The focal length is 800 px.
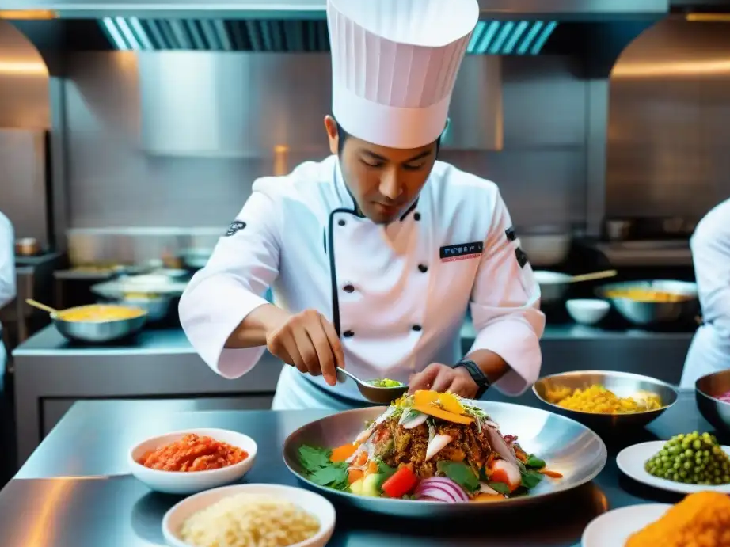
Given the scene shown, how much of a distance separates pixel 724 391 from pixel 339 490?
1192mm

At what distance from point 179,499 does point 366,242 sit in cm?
107

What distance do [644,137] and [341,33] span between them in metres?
3.29

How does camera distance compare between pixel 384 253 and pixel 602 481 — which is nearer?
pixel 602 481

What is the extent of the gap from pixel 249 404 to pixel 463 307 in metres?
1.50

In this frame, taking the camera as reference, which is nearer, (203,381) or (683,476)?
(683,476)

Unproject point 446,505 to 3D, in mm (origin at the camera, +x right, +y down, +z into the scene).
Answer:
(133, 381, 1306)

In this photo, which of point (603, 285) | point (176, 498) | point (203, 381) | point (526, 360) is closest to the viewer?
point (176, 498)

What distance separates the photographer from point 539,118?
4.79 meters

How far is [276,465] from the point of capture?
169 cm

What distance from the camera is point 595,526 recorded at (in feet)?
4.14

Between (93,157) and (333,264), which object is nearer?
(333,264)

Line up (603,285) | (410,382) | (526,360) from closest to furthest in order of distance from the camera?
(410,382), (526,360), (603,285)

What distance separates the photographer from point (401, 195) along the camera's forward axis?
1968 millimetres

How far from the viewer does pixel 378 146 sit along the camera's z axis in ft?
6.39

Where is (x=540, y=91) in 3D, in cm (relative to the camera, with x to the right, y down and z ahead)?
(105, -109, 477)

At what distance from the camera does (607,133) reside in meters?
4.69

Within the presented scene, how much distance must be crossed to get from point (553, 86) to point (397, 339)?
114 inches

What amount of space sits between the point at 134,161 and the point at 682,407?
357 cm

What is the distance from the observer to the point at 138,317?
12.2ft

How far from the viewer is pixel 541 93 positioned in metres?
4.77

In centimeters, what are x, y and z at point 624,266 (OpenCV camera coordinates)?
(142, -4, 438)

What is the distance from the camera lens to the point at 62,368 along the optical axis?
3.56 metres
